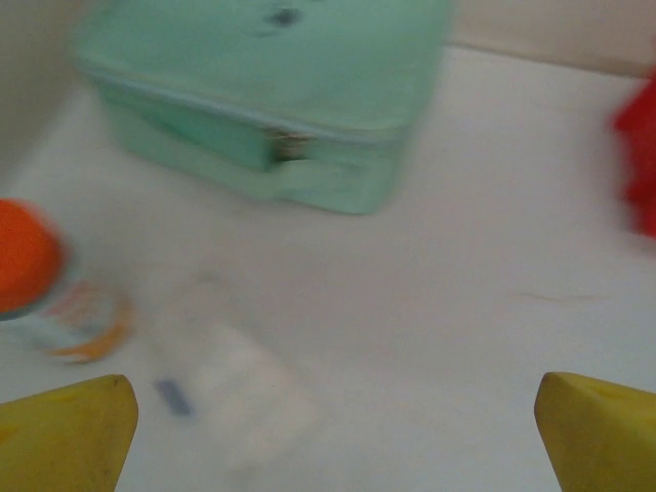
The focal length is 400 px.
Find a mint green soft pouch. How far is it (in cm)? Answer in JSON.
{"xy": [267, 113], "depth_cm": 25.4}
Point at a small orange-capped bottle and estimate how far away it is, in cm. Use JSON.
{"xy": [41, 277], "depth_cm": 18.3}
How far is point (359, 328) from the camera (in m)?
0.28
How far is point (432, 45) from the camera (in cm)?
29.6
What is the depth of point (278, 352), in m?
0.26
